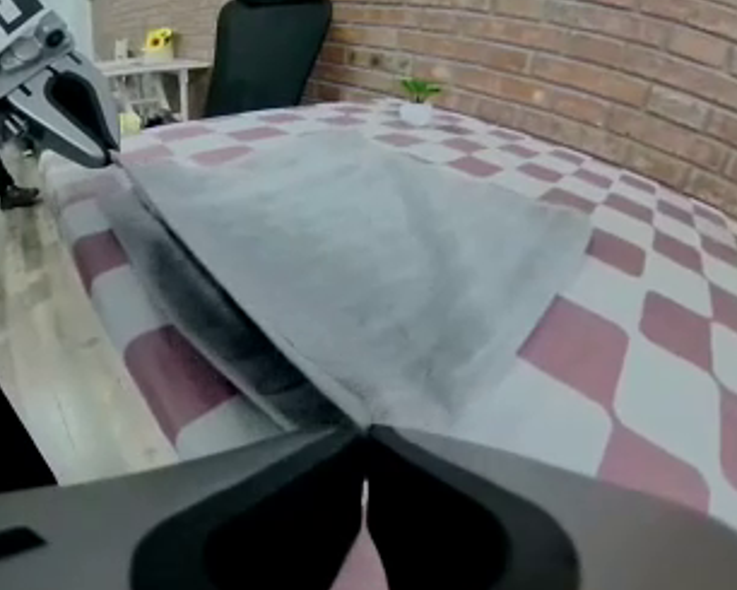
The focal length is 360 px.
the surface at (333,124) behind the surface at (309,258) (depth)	34 cm.
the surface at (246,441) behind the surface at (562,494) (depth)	8 cm.
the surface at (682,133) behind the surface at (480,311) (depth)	28 cm.
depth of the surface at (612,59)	53 cm.
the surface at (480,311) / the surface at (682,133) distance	66 cm.
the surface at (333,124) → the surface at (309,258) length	43 cm.
